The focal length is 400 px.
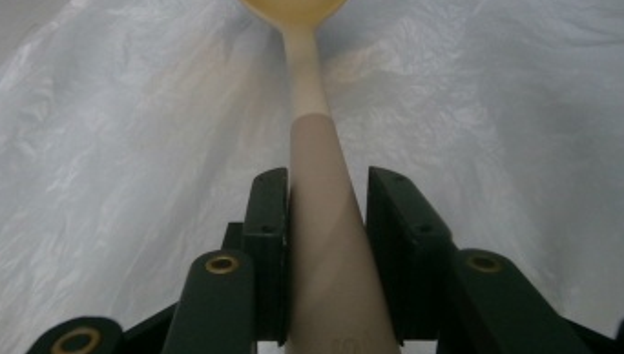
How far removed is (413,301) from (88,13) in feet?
0.881

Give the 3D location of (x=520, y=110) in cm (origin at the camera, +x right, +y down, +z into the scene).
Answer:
(11.6, -3.7, 22.8)

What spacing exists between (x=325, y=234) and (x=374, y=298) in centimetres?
1.8

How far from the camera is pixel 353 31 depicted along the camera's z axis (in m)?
0.255

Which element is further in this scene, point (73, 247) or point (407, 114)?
point (407, 114)

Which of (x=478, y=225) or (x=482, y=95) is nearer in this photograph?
(x=478, y=225)

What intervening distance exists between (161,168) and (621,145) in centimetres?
23.8

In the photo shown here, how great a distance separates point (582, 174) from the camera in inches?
8.12

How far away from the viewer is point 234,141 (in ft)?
0.653

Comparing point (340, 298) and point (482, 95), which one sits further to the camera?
point (482, 95)

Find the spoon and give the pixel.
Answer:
(301, 97)

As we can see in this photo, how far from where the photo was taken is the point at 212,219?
0.175 meters

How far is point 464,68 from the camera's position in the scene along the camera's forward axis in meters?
0.244

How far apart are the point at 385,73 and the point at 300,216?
163 mm

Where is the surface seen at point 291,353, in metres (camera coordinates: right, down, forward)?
(-0.004, 0.032, 0.071)

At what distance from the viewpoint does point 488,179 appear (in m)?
0.200

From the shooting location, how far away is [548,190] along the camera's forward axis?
0.654 feet

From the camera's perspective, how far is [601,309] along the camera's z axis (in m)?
0.169
